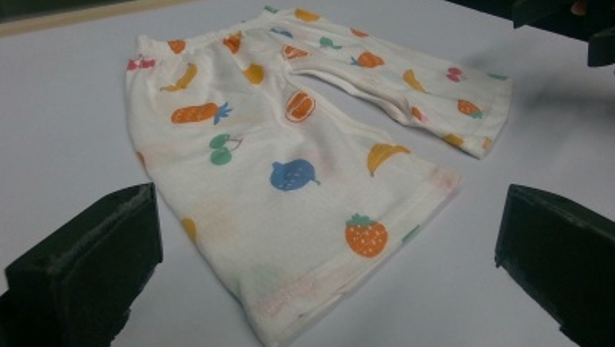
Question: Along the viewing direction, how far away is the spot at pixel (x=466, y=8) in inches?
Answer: Roughly 20.8 inches

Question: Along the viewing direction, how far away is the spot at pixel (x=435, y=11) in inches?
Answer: Roughly 19.7 inches

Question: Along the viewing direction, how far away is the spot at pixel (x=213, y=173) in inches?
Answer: Roughly 8.3 inches

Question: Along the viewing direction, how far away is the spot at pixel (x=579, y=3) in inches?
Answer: Roughly 12.4 inches

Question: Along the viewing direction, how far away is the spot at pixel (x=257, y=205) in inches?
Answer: Roughly 7.7 inches

